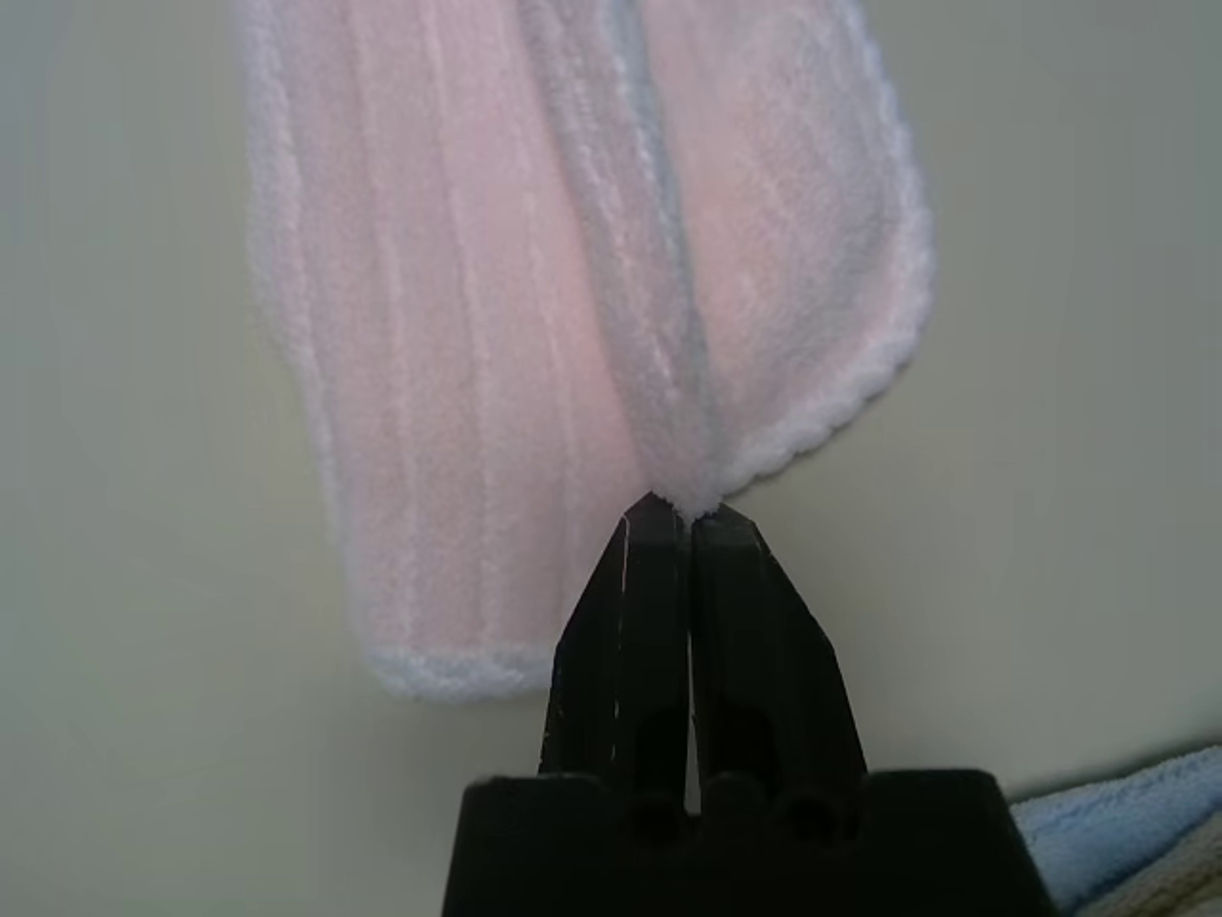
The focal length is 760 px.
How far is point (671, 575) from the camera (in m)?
0.104
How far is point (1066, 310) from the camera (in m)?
0.204
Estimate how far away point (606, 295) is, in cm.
14.9
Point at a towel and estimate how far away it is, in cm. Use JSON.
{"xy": [592, 256], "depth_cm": 14.9}
